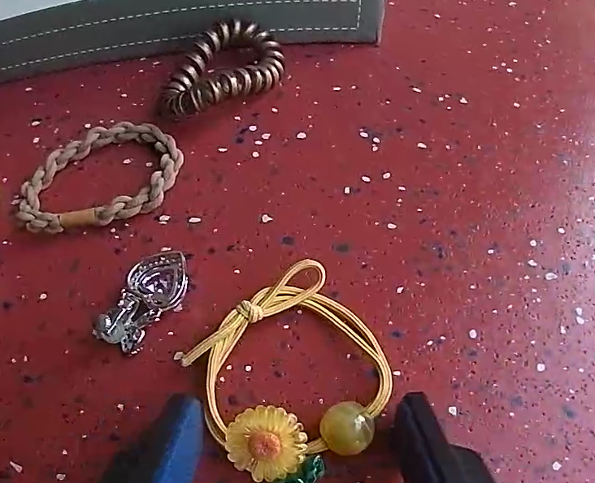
| more distant of point (497, 360) / point (149, 2) | point (149, 2) |
| range to point (63, 278) (meters) | 0.148 |
| depth reading for point (267, 122) (meters) | 0.185 |
| distance camera to point (223, 243) (meters) | 0.155 |
| depth of point (162, 340) (meters) | 0.137 |
